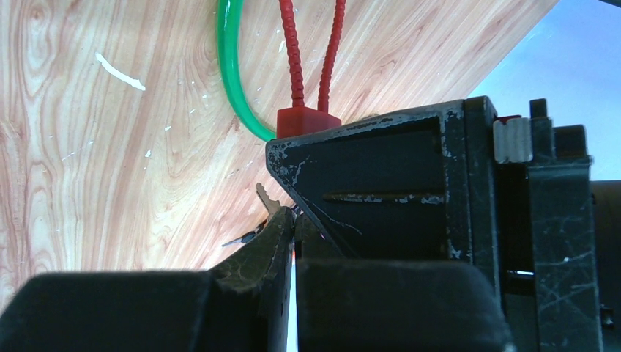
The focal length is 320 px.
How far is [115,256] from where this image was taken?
309 mm

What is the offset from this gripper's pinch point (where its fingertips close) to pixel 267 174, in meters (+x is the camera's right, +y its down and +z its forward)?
(-0.040, -0.017, 0.217)

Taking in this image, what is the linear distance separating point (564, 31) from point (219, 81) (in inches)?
22.96

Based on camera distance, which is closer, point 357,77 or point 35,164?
point 35,164

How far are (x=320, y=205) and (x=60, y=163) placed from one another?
0.177 m

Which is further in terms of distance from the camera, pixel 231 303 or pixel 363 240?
pixel 363 240

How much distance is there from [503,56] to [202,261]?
23.48 inches

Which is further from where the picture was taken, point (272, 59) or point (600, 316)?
point (272, 59)

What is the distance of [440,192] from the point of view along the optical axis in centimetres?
8.8

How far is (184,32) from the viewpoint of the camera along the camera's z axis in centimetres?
17.6

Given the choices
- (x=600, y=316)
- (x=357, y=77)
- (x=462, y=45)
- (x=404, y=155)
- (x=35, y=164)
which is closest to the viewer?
(x=600, y=316)

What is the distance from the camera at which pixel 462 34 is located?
15.07 inches

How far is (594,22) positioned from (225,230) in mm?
636

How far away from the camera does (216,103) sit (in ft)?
0.763

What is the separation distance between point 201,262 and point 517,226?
44.1 cm

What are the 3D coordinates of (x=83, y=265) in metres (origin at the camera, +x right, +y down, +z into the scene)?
(-0.208, 0.085, 0.289)

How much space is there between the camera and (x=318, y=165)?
0.382 feet

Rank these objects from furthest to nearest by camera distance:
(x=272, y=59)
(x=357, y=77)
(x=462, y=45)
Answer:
1. (x=462, y=45)
2. (x=357, y=77)
3. (x=272, y=59)

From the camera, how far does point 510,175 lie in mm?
77

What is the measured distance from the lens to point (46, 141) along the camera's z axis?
17.8 centimetres

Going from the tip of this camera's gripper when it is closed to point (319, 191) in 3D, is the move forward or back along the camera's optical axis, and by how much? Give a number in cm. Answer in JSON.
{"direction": "back", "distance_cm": 3.3}

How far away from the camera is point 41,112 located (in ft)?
0.537

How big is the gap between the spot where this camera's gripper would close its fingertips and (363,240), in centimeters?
5.0

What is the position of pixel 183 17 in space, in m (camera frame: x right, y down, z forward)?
(-0.067, -0.085, 0.169)

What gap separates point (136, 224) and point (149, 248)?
0.059 meters

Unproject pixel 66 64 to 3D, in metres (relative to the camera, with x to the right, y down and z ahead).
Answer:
(-0.119, -0.054, 0.153)

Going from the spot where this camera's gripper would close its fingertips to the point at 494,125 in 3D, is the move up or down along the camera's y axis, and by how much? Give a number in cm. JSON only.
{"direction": "up", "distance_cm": 2.8}
